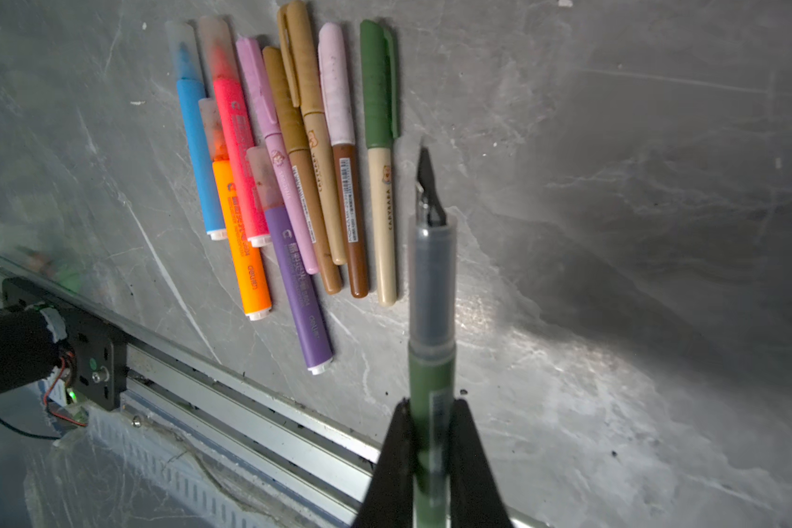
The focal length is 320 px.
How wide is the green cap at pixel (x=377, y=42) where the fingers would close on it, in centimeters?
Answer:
1.7cm.
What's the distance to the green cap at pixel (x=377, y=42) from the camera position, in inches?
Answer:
6.2in.
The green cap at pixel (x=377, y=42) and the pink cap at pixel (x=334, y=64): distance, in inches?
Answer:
1.0in.
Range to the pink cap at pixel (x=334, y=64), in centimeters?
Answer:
16.6cm.
